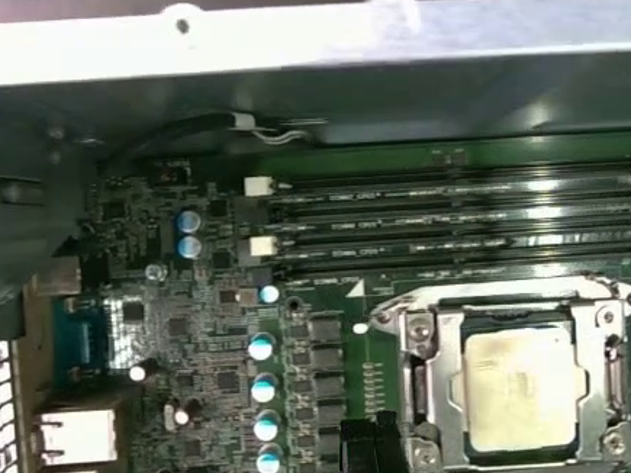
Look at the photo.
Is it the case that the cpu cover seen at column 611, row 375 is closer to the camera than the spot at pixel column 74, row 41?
No

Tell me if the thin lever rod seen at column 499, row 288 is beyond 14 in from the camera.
No

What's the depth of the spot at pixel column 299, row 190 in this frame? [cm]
20.8 cm

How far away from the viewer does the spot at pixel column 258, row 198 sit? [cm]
19.6 cm

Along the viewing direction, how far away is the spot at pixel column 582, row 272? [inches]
8.2 in

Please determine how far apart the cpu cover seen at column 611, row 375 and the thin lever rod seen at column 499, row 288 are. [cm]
5.1 cm

